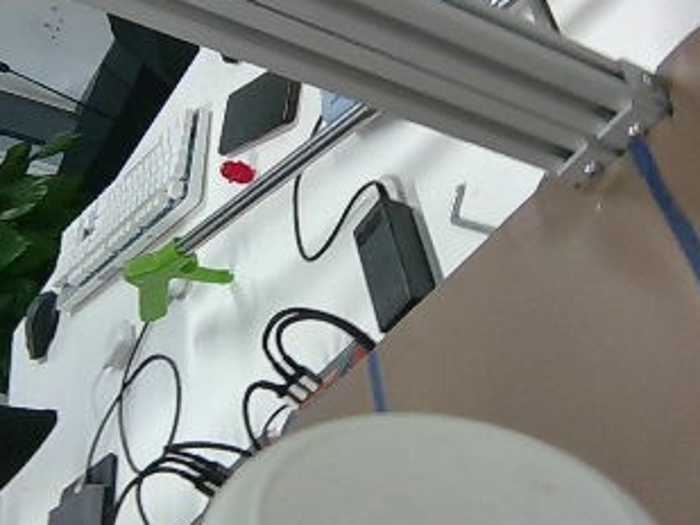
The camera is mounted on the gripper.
Prompt: Of the two, the spot at [84, 397] and the spot at [612, 134], which one is farther back?
Response: The spot at [84, 397], by depth.

Prompt: Length of the straight line joining the spot at [207, 112] and the spot at [84, 397] in centimetres? Roughly is fine.
Response: It's about 42 centimeters.

Prompt: Depth reading at the spot at [331, 157] in centimetres? Roughly is fine.
Response: I'd say 98 centimeters.

Prompt: Which is the closer of the two, the spot at [576, 175] or the spot at [64, 494]?
Response: The spot at [576, 175], it seems.

Prompt: dist the spot at [64, 494] to the spot at [612, 134] in centimetres? Roughly is fine.
Response: My estimate is 101 centimeters.

